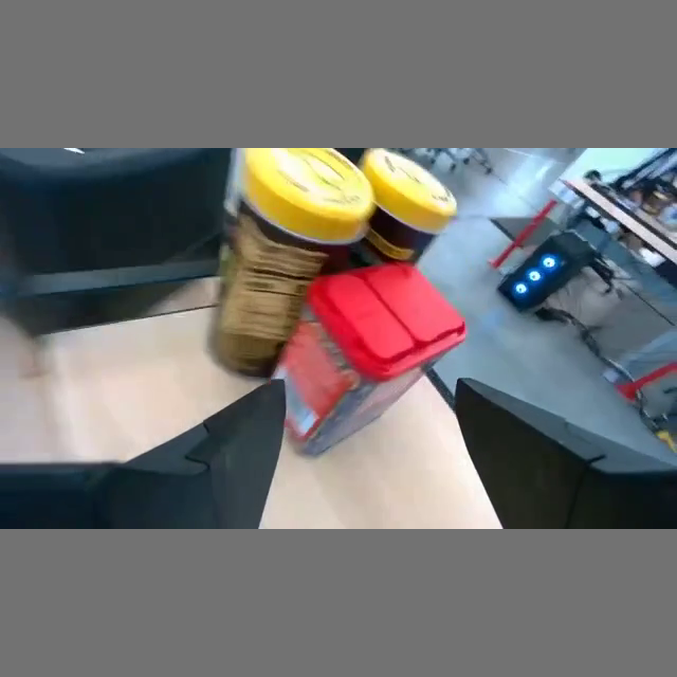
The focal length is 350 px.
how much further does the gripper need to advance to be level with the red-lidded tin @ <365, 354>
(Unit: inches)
That'd be 0.5 inches.
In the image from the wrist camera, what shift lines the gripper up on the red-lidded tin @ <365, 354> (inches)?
The move is 0.0 inches to the left and 0.4 inches up.
